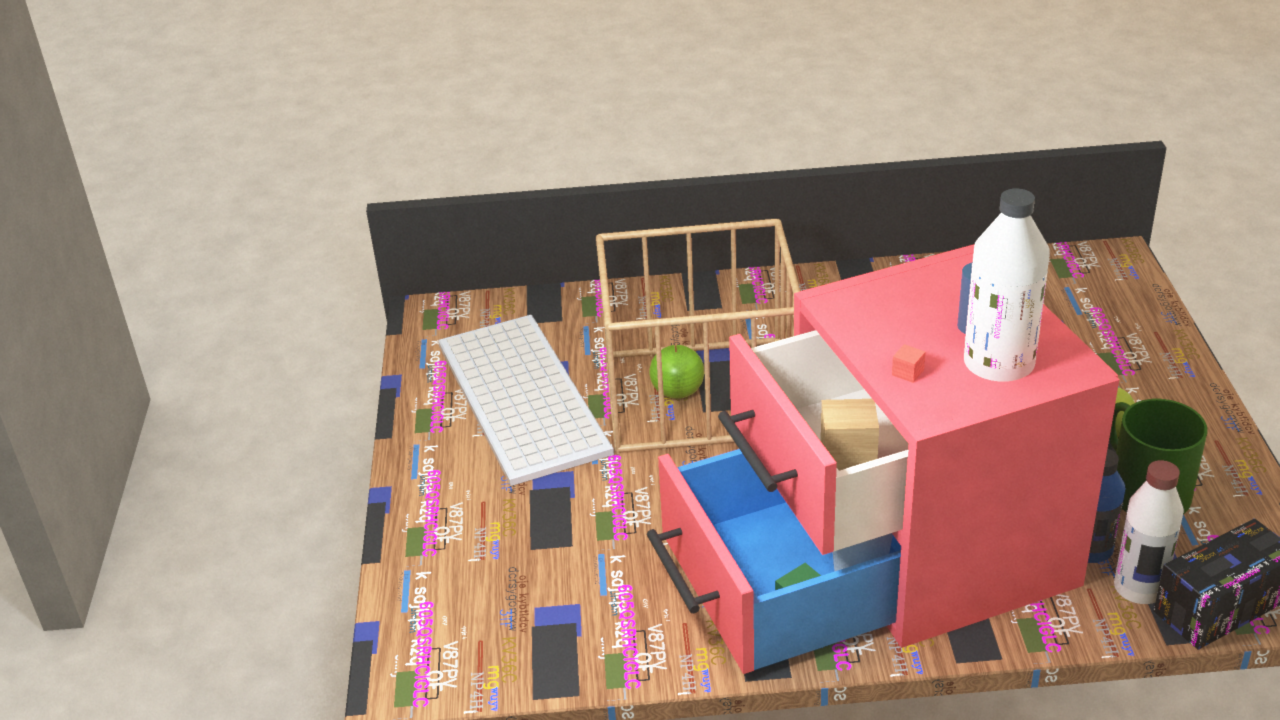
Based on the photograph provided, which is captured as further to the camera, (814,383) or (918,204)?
(918,204)

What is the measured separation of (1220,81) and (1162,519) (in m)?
2.536

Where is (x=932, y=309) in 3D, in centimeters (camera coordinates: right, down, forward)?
(29.9, -5.2, 158.2)

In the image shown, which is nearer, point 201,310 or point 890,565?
point 890,565

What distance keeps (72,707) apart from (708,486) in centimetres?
124.4

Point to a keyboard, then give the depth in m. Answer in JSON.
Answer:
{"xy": [524, 400], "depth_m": 1.917}

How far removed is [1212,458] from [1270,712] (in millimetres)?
669

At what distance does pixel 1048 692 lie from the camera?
7.590 ft

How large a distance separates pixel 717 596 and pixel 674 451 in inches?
12.67

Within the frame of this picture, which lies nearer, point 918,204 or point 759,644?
point 759,644

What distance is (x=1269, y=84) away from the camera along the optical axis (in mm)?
3748

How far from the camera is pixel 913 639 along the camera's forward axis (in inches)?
62.62

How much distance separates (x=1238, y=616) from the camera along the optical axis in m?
1.574

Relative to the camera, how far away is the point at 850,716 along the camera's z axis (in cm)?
229.7

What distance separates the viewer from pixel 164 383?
303.0 centimetres

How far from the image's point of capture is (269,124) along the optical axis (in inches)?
151.54

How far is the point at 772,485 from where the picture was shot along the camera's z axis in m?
1.488

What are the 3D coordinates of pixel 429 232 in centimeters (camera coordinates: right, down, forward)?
(-28.3, -17.1, 208.3)
